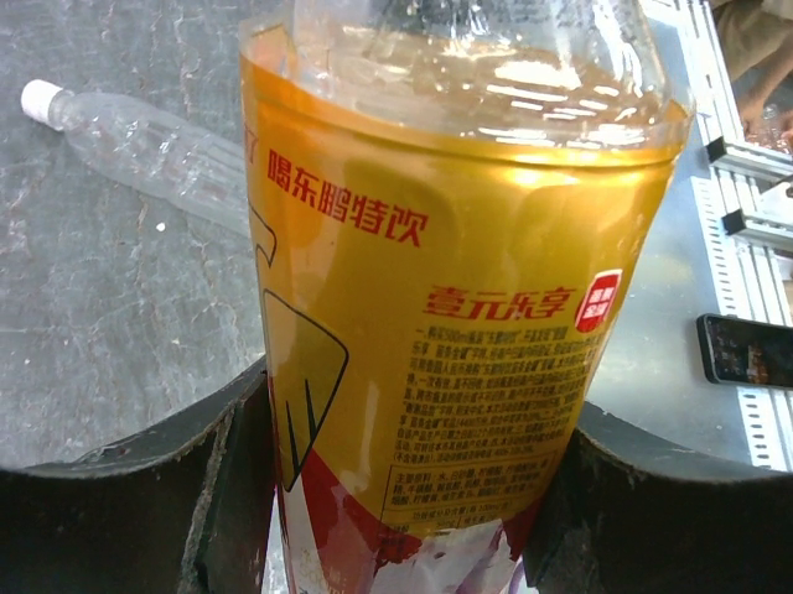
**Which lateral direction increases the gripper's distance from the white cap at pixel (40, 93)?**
right

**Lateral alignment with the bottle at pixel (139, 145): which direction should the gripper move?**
left

